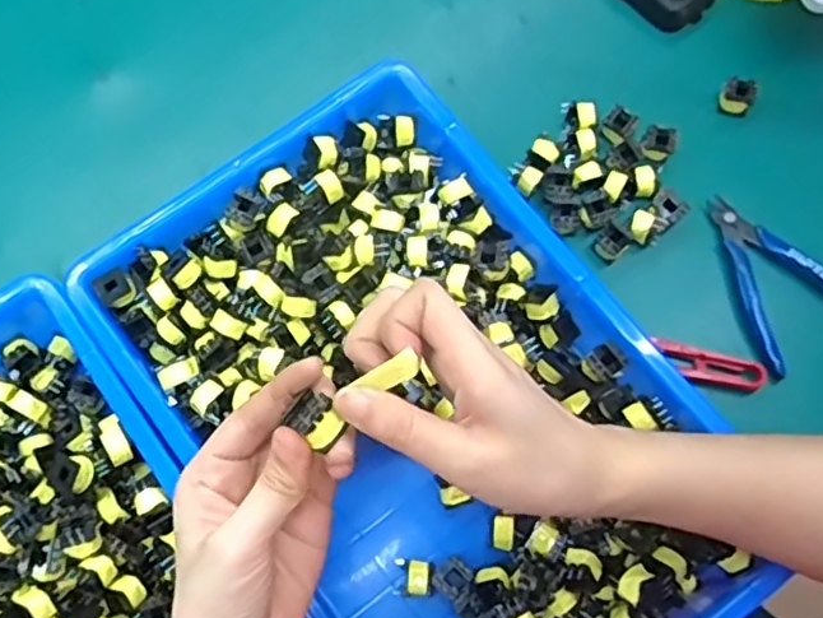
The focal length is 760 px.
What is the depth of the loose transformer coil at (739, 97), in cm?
52.2
